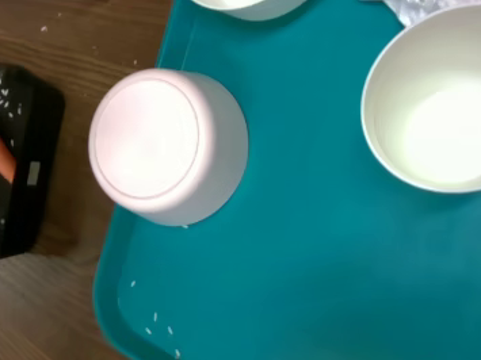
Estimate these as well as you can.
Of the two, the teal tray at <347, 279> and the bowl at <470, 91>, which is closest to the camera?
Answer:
The bowl.
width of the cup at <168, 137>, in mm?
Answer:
111 millimetres.
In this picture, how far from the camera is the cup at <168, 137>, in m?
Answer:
0.286 metres.
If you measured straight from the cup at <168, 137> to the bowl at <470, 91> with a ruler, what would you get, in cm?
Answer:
17.2 centimetres.
